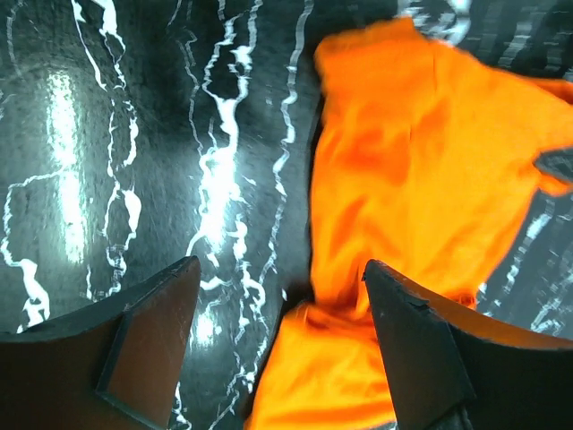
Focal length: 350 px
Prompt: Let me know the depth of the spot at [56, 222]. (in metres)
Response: Around 0.198 m.

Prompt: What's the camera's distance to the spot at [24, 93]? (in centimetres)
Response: About 16.5 cm from the camera.

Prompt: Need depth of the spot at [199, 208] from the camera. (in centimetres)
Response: Roughly 22.2 cm.

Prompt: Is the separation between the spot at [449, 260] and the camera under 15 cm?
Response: no

